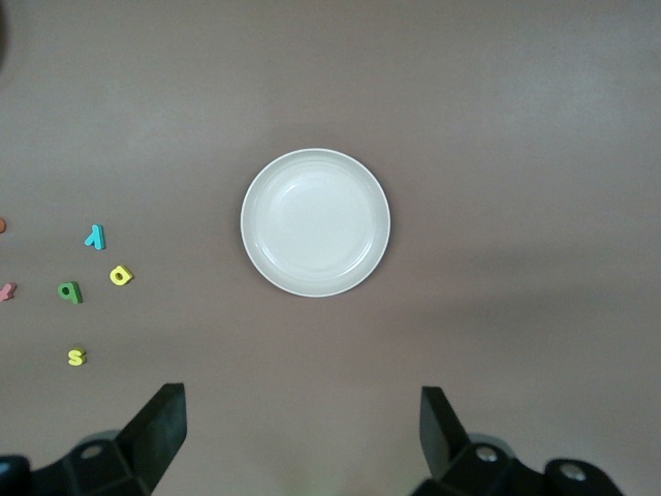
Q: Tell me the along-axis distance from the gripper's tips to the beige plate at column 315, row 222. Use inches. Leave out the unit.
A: 15.7
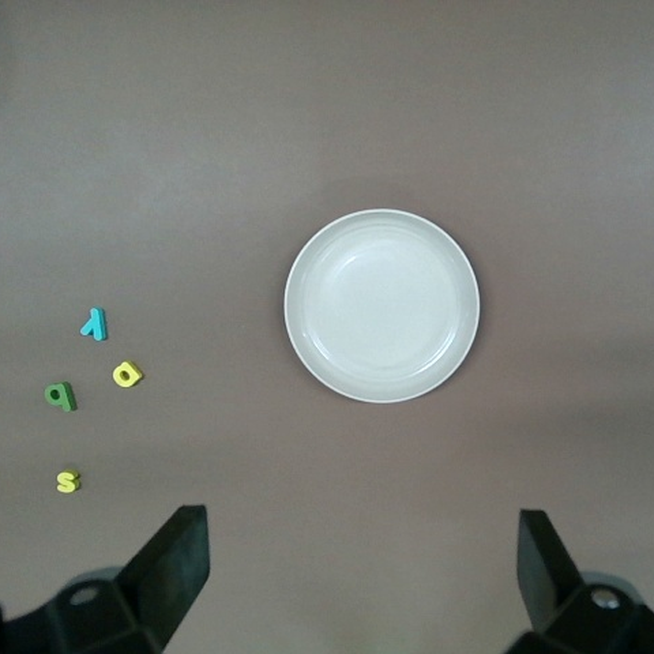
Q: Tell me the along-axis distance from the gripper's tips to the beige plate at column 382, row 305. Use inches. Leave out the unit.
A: 15.8
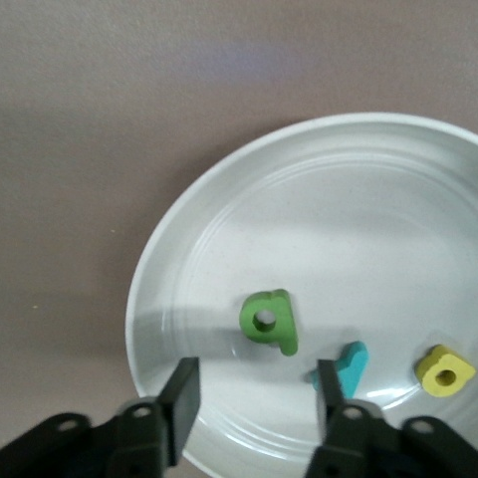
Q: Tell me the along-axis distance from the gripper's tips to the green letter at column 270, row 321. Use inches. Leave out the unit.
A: 0.9
